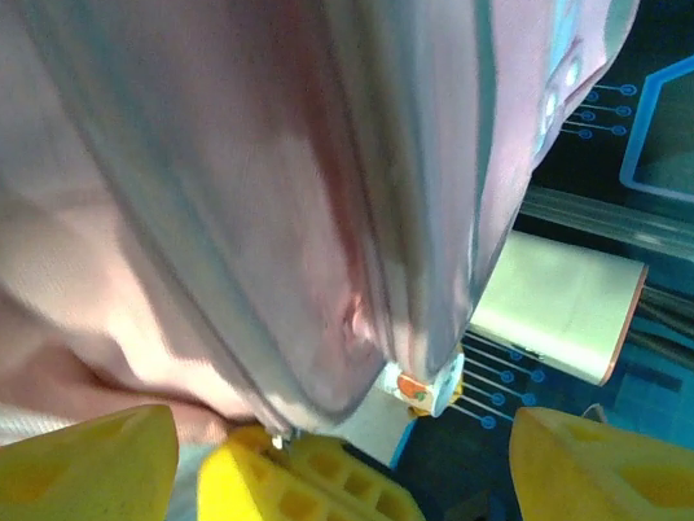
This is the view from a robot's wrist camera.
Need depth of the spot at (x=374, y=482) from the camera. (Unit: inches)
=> 6.1 inches
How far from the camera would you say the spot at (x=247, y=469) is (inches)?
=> 5.5 inches
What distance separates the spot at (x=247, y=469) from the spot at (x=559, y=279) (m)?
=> 0.495 meters
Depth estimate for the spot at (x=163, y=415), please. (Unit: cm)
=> 8.8 centimeters
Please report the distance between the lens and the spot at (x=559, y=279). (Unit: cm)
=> 55.8 centimeters
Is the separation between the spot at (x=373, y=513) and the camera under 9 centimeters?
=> No
